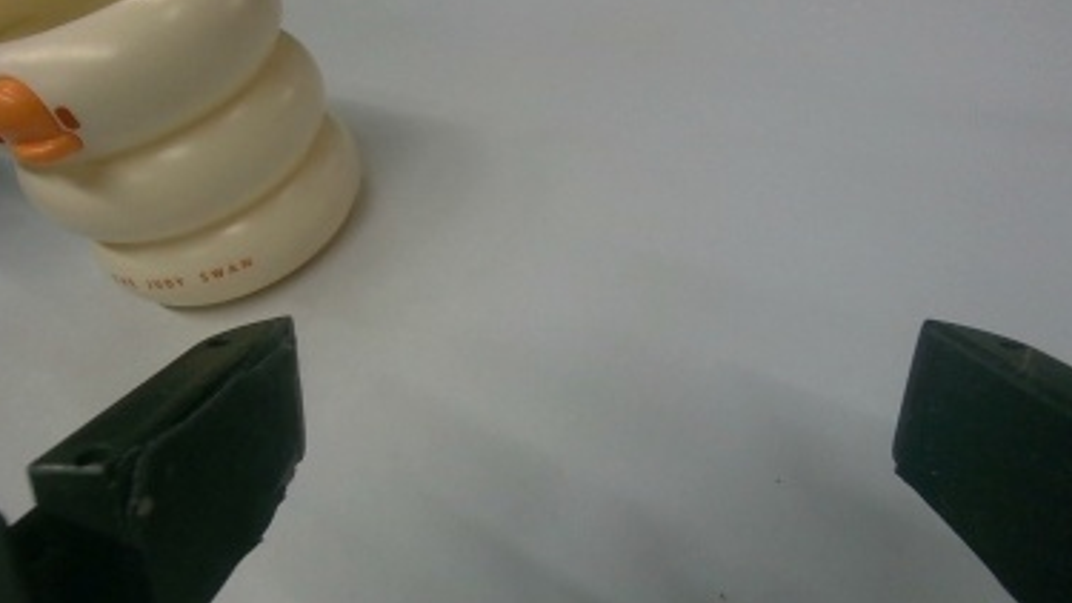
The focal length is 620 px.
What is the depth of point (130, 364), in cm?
21.6
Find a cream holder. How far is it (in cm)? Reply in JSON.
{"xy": [144, 90], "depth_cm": 16.2}
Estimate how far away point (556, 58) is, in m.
0.290
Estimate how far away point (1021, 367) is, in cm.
7.1
